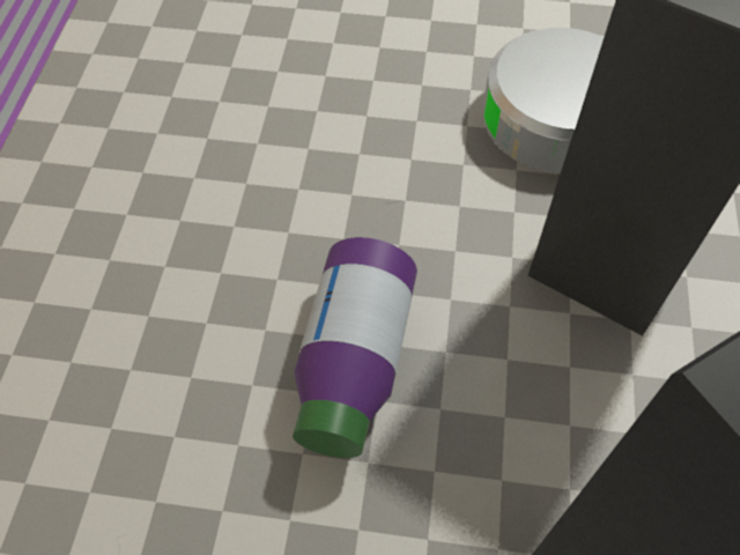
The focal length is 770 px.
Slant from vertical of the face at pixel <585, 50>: 90 degrees
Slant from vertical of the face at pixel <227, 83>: 90 degrees
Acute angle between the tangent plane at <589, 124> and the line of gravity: 0 degrees
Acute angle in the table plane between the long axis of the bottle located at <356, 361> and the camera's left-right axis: 78 degrees
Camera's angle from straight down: 32 degrees
